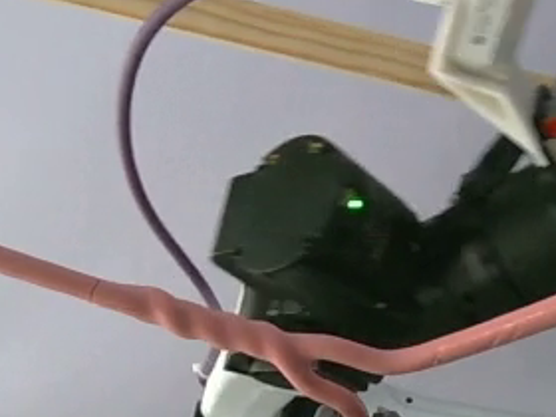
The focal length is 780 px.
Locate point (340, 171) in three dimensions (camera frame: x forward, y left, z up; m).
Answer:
(0.289, -0.023, 0.013)

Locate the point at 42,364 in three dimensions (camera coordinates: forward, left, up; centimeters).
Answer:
(91.6, 27.0, -18.1)

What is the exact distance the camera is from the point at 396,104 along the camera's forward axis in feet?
3.077

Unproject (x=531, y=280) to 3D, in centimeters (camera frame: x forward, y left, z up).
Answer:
(27.9, -9.3, -2.6)

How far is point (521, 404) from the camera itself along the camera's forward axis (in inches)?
35.45

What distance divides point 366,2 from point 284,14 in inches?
21.42

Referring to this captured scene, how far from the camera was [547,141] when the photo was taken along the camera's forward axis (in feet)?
0.870

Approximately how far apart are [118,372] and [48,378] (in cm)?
7.9

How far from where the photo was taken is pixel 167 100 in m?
0.947

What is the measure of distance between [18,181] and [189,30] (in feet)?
1.863

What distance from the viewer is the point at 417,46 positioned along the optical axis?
1.400 feet

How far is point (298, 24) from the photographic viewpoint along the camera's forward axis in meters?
0.433

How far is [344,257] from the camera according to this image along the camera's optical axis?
0.947ft

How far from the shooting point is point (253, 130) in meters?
0.941

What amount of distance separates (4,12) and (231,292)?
0.407m

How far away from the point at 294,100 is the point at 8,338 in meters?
0.430

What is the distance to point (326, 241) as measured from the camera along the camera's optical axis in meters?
0.282

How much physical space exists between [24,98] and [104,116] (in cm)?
9.1
